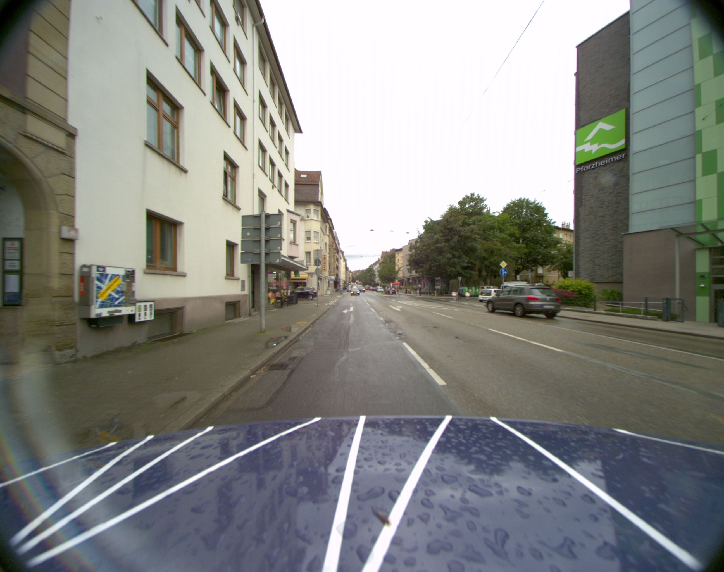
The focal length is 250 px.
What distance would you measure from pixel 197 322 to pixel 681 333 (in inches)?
671

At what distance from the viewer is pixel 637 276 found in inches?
642

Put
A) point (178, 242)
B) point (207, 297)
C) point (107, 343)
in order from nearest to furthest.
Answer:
point (107, 343) < point (178, 242) < point (207, 297)

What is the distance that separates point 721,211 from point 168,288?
25780mm

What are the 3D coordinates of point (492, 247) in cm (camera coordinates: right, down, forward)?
(2112, -680, 4168)

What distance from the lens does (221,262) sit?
10239 mm

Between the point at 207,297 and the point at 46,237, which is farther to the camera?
the point at 207,297

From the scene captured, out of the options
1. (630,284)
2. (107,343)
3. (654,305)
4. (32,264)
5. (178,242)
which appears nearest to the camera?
(32,264)

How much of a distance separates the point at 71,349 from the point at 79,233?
2234mm

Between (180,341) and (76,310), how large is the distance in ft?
9.52

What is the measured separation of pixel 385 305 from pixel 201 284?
15750 millimetres

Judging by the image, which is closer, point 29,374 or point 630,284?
point 29,374

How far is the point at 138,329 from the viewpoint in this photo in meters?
6.32

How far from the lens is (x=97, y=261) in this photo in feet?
17.5

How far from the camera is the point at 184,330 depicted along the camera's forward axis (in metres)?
7.99

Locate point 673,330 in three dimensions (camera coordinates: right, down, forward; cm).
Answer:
(1190, 161, 977)

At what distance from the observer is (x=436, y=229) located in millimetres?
43475

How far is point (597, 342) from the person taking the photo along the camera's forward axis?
7.71 meters

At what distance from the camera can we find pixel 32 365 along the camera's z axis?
4.46m

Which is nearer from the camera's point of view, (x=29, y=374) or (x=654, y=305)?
(x=29, y=374)

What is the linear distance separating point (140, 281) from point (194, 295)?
219 centimetres

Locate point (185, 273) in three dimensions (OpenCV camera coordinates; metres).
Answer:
(-5.68, -0.47, 8.11)

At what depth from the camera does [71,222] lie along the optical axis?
4.84 meters
